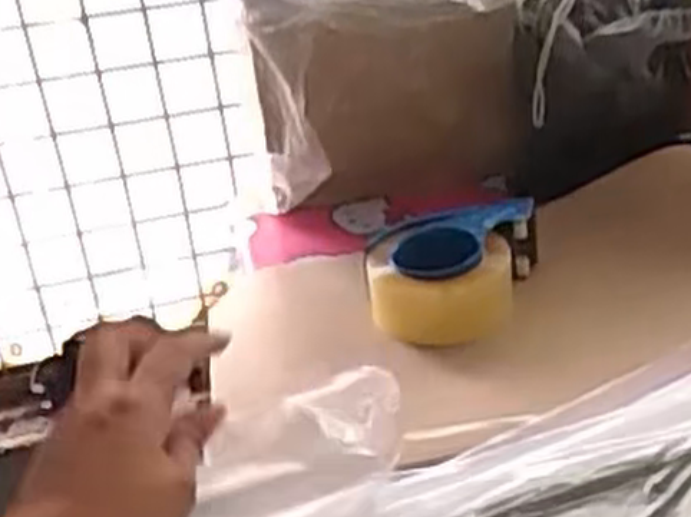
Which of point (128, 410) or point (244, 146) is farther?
point (244, 146)

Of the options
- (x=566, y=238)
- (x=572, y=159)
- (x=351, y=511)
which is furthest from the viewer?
(x=572, y=159)

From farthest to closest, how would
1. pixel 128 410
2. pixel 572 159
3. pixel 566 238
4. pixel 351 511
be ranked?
1. pixel 572 159
2. pixel 566 238
3. pixel 351 511
4. pixel 128 410

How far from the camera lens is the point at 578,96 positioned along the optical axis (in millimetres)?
1117

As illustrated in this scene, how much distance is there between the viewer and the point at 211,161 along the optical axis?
47.03 inches

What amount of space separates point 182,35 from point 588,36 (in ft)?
1.296

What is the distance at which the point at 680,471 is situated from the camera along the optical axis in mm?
628

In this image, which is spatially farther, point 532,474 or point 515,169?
point 515,169

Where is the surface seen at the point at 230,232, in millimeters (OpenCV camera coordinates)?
(-118, -26, 1194)

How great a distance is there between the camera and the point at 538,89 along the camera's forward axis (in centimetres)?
108.6

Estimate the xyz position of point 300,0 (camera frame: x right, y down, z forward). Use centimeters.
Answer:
(-4.0, -23.4, 105.8)

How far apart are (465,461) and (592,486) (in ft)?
0.253

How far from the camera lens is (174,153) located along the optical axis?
1189mm

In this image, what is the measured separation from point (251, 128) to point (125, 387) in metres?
0.709

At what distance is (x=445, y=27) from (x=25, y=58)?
391 mm

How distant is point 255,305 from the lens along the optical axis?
108.6 cm

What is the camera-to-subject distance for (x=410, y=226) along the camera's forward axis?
3.295 feet

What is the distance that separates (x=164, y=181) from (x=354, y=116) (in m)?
0.214

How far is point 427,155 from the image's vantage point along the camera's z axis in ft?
3.802

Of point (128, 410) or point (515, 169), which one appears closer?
point (128, 410)

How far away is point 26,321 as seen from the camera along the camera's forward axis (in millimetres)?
1233

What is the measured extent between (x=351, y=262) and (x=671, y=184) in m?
0.305

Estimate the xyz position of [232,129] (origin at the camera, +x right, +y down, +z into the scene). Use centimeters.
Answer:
(-11.2, -13.0, 117.8)
